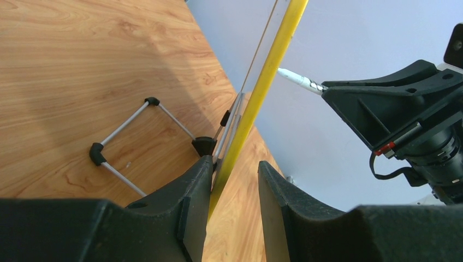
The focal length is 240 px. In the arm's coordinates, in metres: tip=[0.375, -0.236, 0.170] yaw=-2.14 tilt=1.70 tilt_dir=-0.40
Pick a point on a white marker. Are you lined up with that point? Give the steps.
White marker: at (301, 80)
Spot straight below the gripper: (92, 236)
Error right in the picture ≈ 0.030 m
Error up in the picture ≈ 0.101 m
Picture right, in the arm's axes = (cos(yaw), sin(yaw)) = (cos(-2.14), sin(-2.14)) = (-0.539, -0.842)
Picture up, in the arm's axes = (-sin(yaw), cos(yaw)) = (0.842, -0.539)
Move = error right × picture right + error up × picture up = 0.030 × (-0.539, -0.842) + 0.101 × (0.842, -0.539) = (0.069, -0.080) m
Goal = tip + move = (0.375, -0.236) + (0.069, -0.080) = (0.444, -0.316) m
Length of the move = √(0.069² + (-0.080)²) = 0.106 m
Lined up (within 0.02 m)? 0.106 ≥ 0.02, so no
